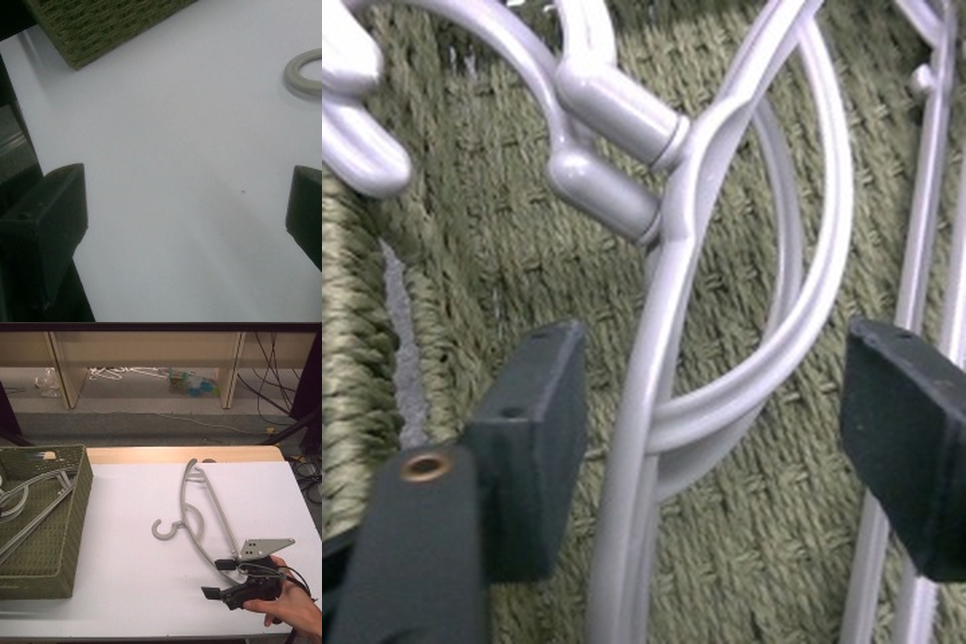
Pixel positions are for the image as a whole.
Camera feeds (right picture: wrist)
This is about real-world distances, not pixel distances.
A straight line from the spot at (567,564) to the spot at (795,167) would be 0.162 metres long.
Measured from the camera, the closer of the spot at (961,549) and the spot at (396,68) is the spot at (961,549).
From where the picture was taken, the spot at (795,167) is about 0.222 metres away.
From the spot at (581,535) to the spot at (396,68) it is 0.139 metres.
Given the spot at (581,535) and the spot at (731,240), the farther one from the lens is the spot at (731,240).
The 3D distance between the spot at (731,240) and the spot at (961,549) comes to 0.150 metres.
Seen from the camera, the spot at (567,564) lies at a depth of 0.175 metres.
